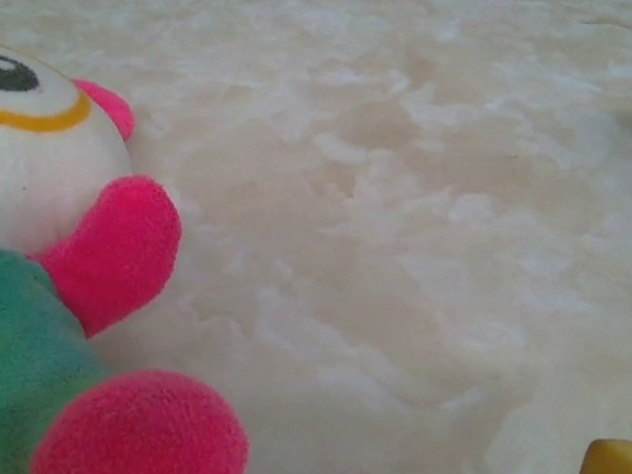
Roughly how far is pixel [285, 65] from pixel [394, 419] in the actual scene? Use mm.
Between pixel [285, 65] and pixel [394, 419], the distance is 194 millimeters.
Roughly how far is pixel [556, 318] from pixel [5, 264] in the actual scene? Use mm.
Between pixel [556, 318] and pixel [5, 264], the distance is 166 millimeters.
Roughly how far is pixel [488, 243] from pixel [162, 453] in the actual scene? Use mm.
Between pixel [488, 243] and pixel [162, 453], the distance is 161 millimeters.
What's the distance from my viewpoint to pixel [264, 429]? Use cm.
Relative to the camera, pixel [264, 429] sits at a depth of 16.4 centimeters.
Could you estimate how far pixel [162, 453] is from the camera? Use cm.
Pixel [162, 453] sits 8.8 centimeters from the camera.
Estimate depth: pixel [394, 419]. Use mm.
The estimated depth of pixel [394, 419] from the camera is 169 millimeters.
